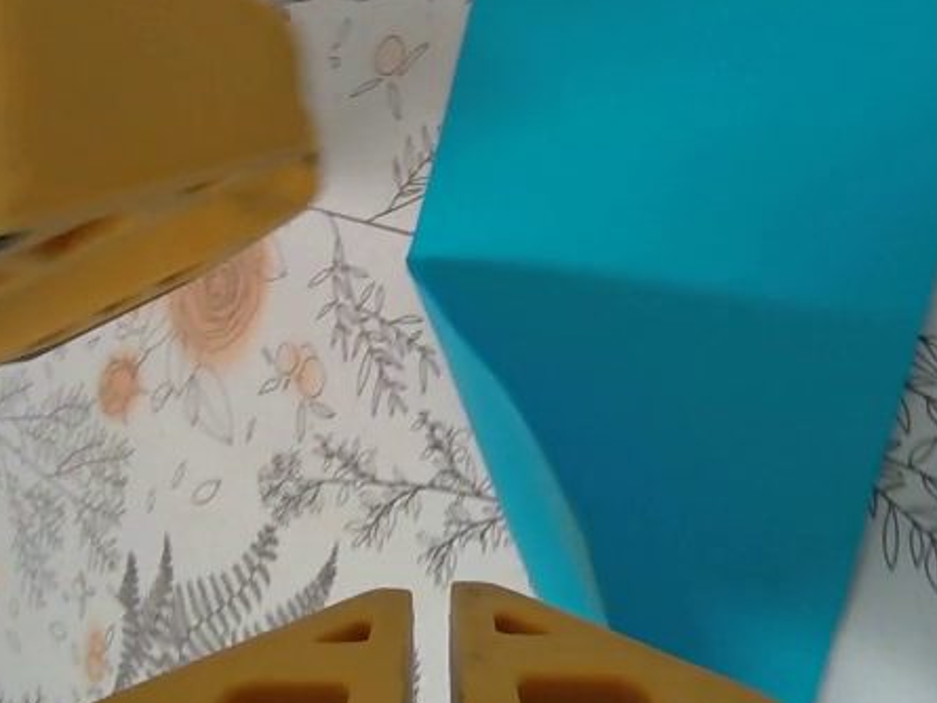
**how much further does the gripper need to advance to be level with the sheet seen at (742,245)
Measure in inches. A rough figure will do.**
2 in.

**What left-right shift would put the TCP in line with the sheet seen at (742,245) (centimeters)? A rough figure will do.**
5 cm to the right.

